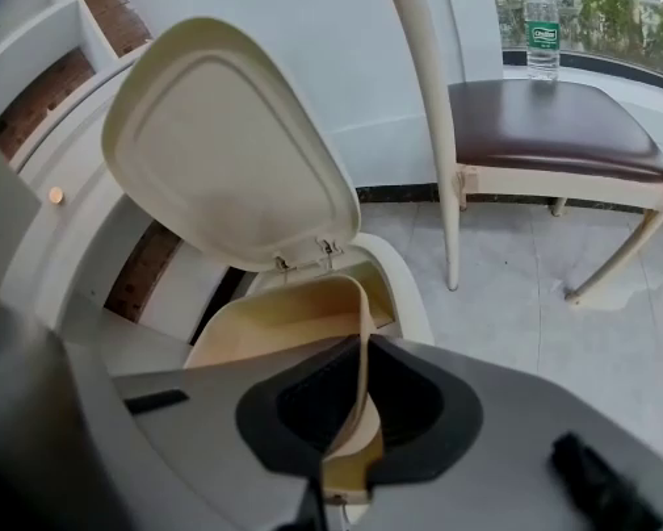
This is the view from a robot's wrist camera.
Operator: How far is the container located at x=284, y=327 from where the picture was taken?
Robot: 17.9 cm
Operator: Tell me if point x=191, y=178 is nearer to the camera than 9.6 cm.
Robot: Nope
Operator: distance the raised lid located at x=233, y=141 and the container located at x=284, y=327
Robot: 15.8 cm
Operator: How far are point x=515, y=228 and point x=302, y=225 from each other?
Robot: 67.0 cm
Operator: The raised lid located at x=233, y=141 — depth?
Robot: 12.6 cm
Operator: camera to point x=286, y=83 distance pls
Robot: 8.1 cm
